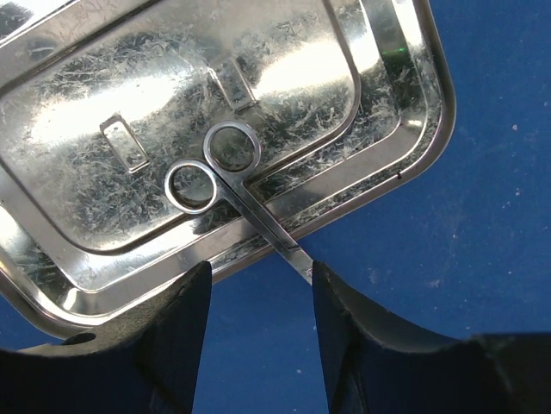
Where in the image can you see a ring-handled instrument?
[234,185]

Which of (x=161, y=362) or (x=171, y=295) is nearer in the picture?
(x=161, y=362)

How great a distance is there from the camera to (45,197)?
0.540 feet

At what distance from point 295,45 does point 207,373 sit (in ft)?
0.627

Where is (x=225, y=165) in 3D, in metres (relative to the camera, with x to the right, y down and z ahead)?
(-0.028, -0.023, 0.170)

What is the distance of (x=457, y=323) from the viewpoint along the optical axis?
0.710ft

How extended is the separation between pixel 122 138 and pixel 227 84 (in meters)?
0.056

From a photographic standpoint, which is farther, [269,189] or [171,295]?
[269,189]

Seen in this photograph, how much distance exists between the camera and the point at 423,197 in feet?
0.613

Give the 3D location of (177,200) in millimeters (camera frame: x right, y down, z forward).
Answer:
(-53, -5, 172)

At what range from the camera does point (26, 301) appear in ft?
0.580

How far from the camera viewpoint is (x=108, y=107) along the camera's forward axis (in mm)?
155

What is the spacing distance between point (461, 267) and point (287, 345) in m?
0.117

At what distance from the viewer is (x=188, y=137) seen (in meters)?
0.163

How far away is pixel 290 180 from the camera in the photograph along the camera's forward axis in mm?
175

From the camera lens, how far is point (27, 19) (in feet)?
0.462

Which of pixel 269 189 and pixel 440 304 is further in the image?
pixel 440 304

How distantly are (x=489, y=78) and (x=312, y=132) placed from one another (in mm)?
95
